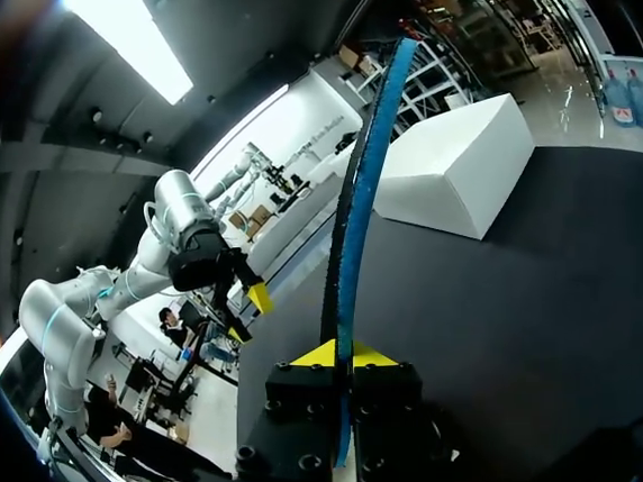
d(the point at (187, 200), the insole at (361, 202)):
41 centimetres.
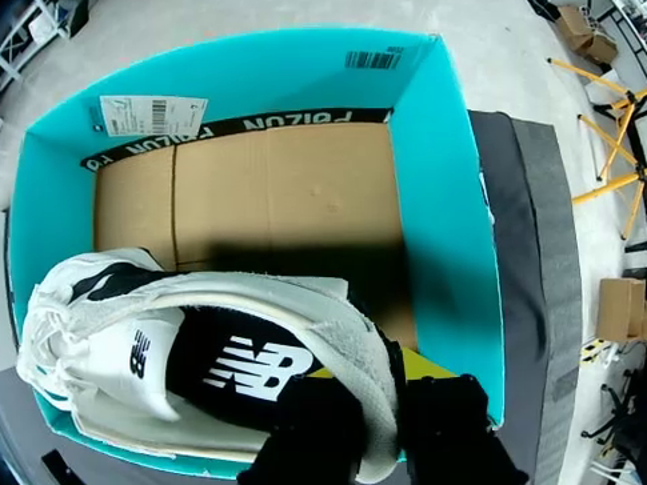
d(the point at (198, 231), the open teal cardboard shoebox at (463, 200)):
26 centimetres.
